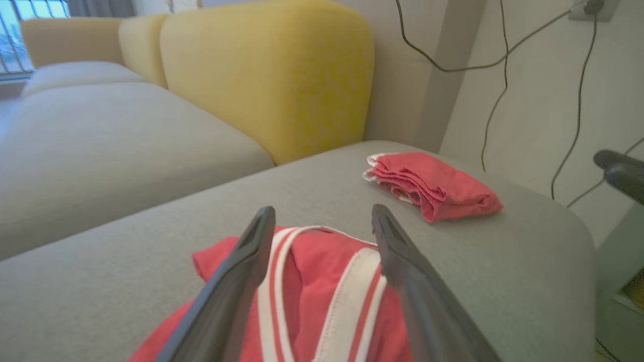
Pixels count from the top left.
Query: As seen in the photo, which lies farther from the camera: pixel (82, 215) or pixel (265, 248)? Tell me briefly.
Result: Probably pixel (82, 215).
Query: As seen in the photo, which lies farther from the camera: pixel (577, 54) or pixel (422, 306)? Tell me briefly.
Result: Probably pixel (577, 54).
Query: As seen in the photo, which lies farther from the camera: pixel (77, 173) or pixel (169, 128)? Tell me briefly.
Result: Probably pixel (169, 128).
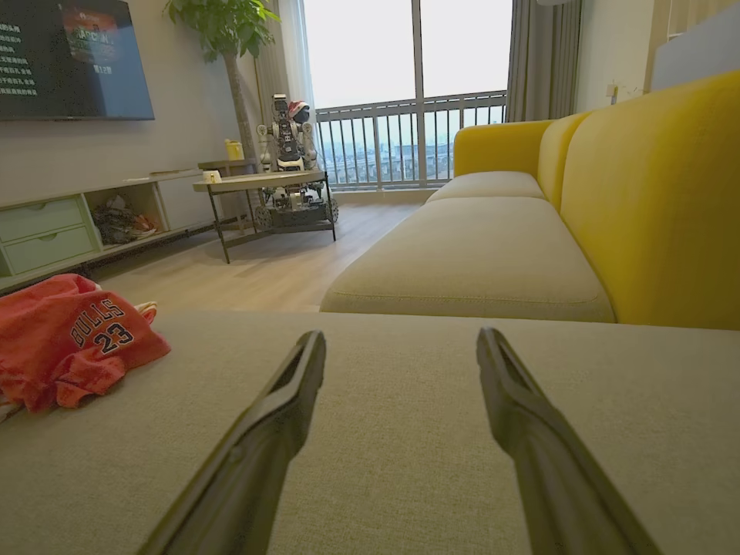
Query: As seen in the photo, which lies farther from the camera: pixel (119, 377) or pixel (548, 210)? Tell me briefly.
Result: Probably pixel (548, 210).
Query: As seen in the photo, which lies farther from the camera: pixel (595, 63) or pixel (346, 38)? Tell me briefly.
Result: Probably pixel (346, 38).
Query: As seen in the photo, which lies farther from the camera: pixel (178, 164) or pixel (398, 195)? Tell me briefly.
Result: Probably pixel (398, 195).
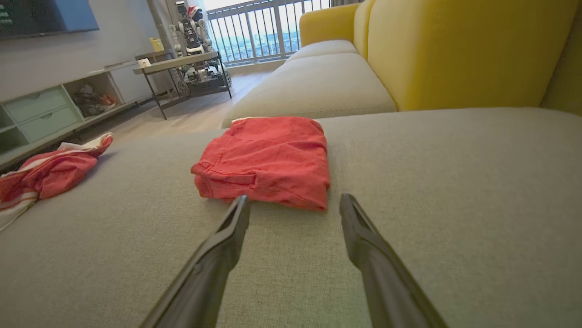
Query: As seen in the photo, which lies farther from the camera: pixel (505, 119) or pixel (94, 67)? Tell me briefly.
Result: Probably pixel (94, 67).
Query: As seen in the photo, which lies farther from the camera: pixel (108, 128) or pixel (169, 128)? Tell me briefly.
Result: Probably pixel (108, 128).
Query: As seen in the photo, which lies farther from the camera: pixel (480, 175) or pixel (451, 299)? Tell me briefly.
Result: Probably pixel (480, 175).
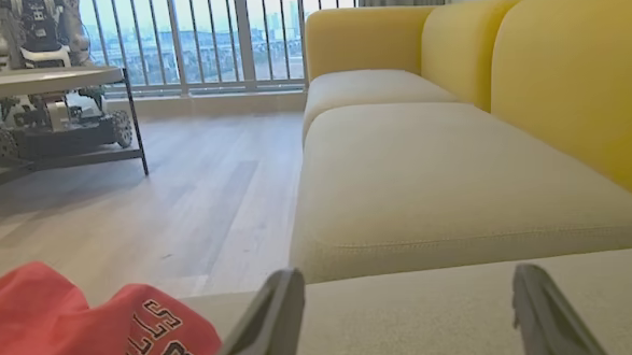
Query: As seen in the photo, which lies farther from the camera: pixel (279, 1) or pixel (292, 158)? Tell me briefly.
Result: Probably pixel (279, 1).
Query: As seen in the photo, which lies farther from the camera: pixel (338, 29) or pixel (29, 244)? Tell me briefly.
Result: Probably pixel (338, 29).
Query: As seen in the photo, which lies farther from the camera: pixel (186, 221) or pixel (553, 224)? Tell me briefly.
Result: Probably pixel (186, 221).
